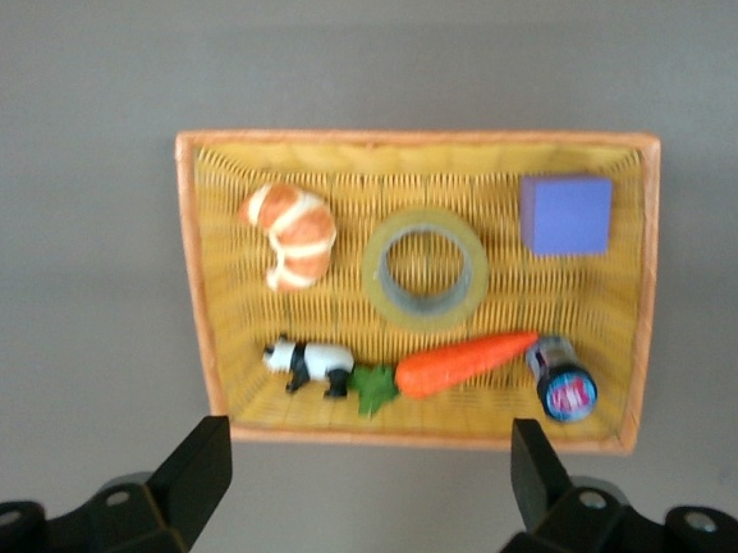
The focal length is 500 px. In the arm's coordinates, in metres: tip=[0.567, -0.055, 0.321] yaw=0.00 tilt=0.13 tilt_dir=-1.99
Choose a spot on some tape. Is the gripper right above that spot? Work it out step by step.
Tape: at (416, 312)
Spot straight below the gripper: (408, 257)
Offset right in the picture ≈ 0.009 m
Offset up in the picture ≈ -0.042 m
Picture right, in the arm's axes = (cos(yaw), sin(yaw)) = (cos(0.00), sin(0.00)) = (1.000, 0.000)
Picture up, in the arm's axes = (-sin(yaw), cos(yaw)) = (0.000, 1.000)
Move = offset right * picture right + offset up * picture up = 0.009 * (1.000, 0.000) + (-0.042) * (0.000, 1.000) = (0.009, -0.042) m
Goal = tip + move = (0.567, -0.055) + (0.009, -0.042) = (0.576, -0.097) m
Length of the move = sqrt(0.009^2 + (-0.042)^2) = 0.043 m
Lined up (within 0.02 m)? 0.043 >= 0.02, so no
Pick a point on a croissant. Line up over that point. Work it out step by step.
Croissant: at (293, 218)
Spot straight below the gripper: (408, 257)
Offset right in the picture ≈ -0.096 m
Offset up in the picture ≈ 0.046 m
Picture right, in the arm's axes = (cos(yaw), sin(yaw)) = (cos(0.00), sin(0.00)) = (1.000, 0.000)
Picture up, in the arm's axes = (-sin(yaw), cos(yaw)) = (0.000, 1.000)
Move = offset right * picture right + offset up * picture up = -0.096 * (1.000, 0.000) + 0.046 * (0.000, 1.000) = (-0.096, 0.046) m
Goal = tip + move = (0.567, -0.055) + (-0.096, 0.046) = (0.471, -0.009) m
Length of the move = sqrt((-0.096)^2 + 0.046^2) = 0.106 m
Lined up to begin with (within 0.02 m)? 0.106 >= 0.02, so no
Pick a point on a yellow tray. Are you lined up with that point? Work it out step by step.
Yellow tray: at (592, 300)
Spot straight below the gripper: (408, 257)
Offset right in the picture ≈ 0.177 m
Offset up in the picture ≈ -0.042 m
Picture right, in the arm's axes = (cos(yaw), sin(yaw)) = (cos(0.00), sin(0.00)) = (1.000, 0.000)
Picture up, in the arm's axes = (-sin(yaw), cos(yaw)) = (0.000, 1.000)
Move = offset right * picture right + offset up * picture up = 0.177 * (1.000, 0.000) + (-0.042) * (0.000, 1.000) = (0.177, -0.042) m
Goal = tip + move = (0.567, -0.055) + (0.177, -0.042) = (0.744, -0.097) m
Length of the move = sqrt(0.177^2 + (-0.042)^2) = 0.182 m
Lined up (within 0.02 m)? 0.182 >= 0.02, so no
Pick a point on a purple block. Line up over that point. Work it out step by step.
Purple block: at (564, 210)
Spot straight below the gripper: (408, 257)
Offset right in the picture ≈ 0.131 m
Offset up in the picture ≈ 0.051 m
Picture right, in the arm's axes = (cos(yaw), sin(yaw)) = (cos(0.00), sin(0.00)) = (1.000, 0.000)
Picture up, in the arm's axes = (-sin(yaw), cos(yaw)) = (0.000, 1.000)
Move = offset right * picture right + offset up * picture up = 0.131 * (1.000, 0.000) + 0.051 * (0.000, 1.000) = (0.131, 0.051) m
Goal = tip + move = (0.567, -0.055) + (0.131, 0.051) = (0.698, -0.004) m
Length of the move = sqrt(0.131^2 + 0.051^2) = 0.141 m
Lined up to begin with (within 0.02 m)? 0.141 >= 0.02, so no
